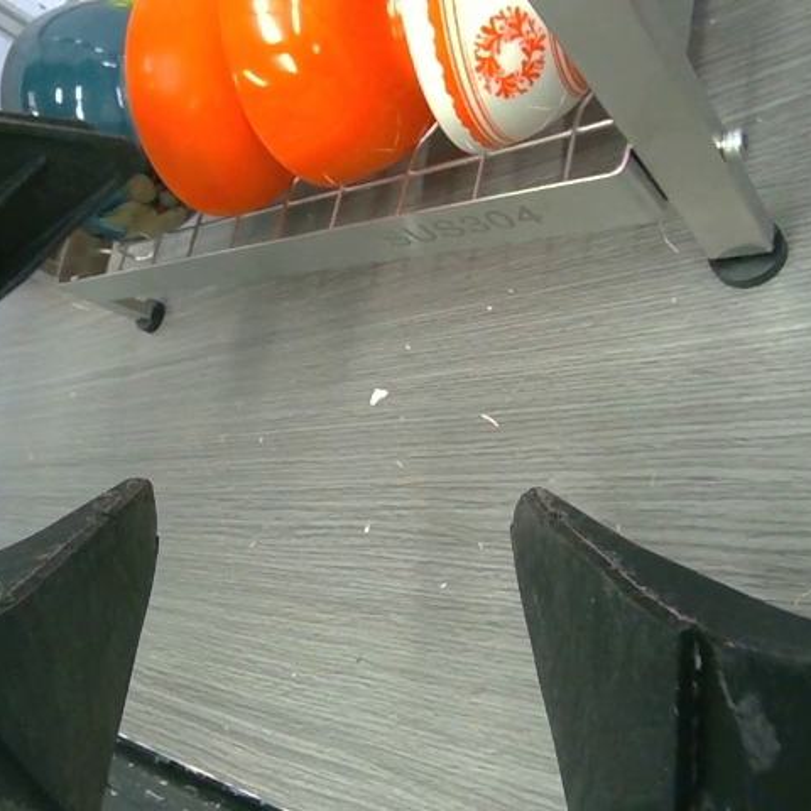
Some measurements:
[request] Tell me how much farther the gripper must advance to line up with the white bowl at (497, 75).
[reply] Something like 12.9 cm.
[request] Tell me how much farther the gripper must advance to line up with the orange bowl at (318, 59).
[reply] Something like 17.6 cm.
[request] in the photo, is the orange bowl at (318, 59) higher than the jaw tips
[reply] Yes.
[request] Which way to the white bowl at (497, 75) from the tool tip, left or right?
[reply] Pretty sure it's right.
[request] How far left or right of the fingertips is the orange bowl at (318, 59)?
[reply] About 0.7 cm to the left.
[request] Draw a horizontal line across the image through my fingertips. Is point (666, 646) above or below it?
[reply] In the image, point (666, 646) is below the fingertips.
